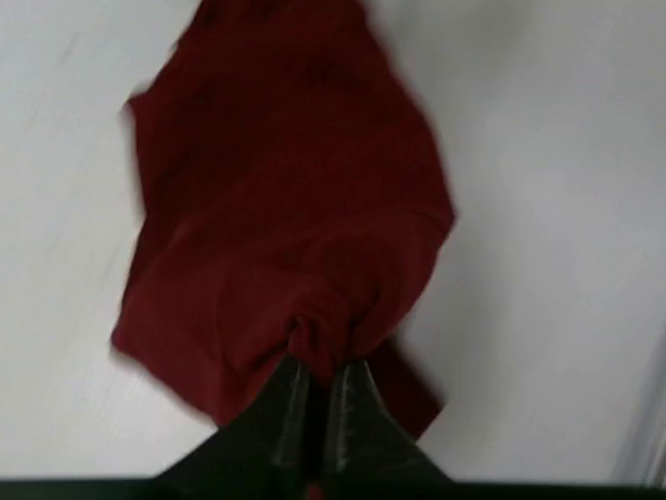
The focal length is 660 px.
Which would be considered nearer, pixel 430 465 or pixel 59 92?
pixel 430 465

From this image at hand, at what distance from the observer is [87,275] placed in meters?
0.472

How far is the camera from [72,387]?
18.10 inches

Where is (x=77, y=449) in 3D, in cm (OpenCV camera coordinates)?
(-17.9, 14.0, 45.3)

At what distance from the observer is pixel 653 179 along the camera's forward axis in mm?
467

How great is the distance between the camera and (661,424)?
0.438 metres

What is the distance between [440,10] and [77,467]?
42.0 cm

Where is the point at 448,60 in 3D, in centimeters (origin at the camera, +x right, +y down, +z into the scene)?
(8.5, -13.8, 48.8)

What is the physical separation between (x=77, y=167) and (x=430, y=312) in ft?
0.907

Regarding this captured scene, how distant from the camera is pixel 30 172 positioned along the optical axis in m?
0.486

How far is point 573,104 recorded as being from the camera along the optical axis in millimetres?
478

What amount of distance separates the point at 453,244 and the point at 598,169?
0.389 feet

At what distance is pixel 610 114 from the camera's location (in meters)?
0.476

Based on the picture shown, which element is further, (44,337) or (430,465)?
(44,337)

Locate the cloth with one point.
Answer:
[288, 209]

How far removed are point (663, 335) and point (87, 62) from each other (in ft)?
1.516

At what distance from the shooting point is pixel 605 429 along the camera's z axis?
440 mm
